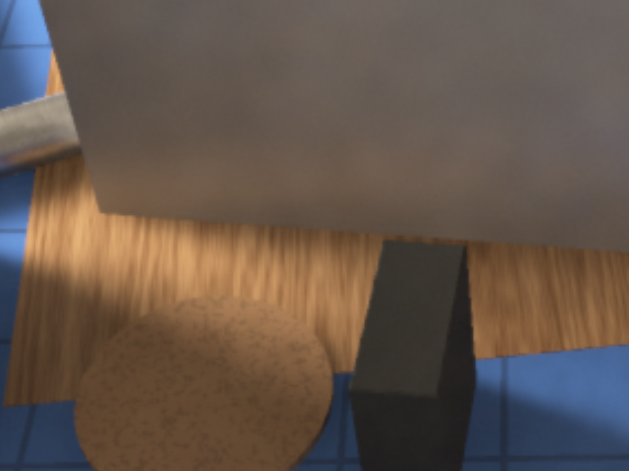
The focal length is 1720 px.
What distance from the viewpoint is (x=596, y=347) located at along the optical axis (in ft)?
2.054

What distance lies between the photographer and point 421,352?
0.541 m

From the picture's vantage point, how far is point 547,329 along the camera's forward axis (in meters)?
0.634

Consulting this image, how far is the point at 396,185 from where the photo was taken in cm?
65.5

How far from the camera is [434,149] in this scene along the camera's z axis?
636mm

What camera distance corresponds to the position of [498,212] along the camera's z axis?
65.4 cm
